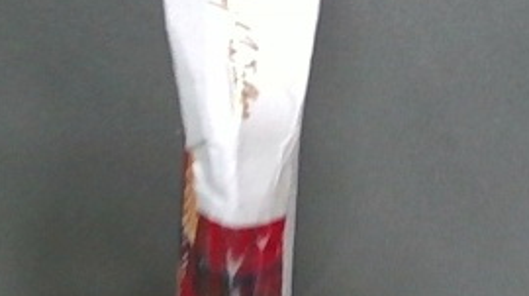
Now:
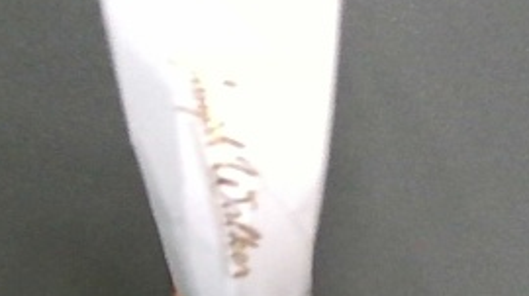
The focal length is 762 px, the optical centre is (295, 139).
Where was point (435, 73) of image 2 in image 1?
[408, 12]
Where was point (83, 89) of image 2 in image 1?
[118, 28]
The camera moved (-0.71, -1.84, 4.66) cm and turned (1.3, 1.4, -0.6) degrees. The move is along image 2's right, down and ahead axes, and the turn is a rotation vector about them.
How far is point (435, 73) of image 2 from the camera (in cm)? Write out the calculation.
In image 1: (408, 12)
Lens distortion: small
Without the rotation = (408, 12) rotated by (-1.3, -1.4, 0.6) degrees = (390, 31)
Disparity in x = 390 − 435 = -45 px
Pixels from centre = 390 − 295 = 95 px
Depth = (focal length × move right − pixels from centre × move ahead) / disparity = (762 × (-0.71) − 95 × 4.66) / (-45) = (-541.02 − 442.7) / (-45) = -983.72 / (-45) = 21.9 cm
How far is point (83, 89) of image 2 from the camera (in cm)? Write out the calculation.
In image 1: (118, 28)
Lens distortion: small
Without the rotation = (118, 28) rotated by (-1.3, -1.4, 0.6) degrees = (100, 43)
Disparity in y = 43 − 89 = -46 px
Pixels from centre = 43 − 139 = -96 px
Depth = (focal length × move down − pixels from centre × move ahead) / disparity = (762 × (-1.84) − (-96) × 4.66) / (-46) = (-1402.08 − (-447.36)) / (-46) = -954.72 / (-46) = 20.8 cm
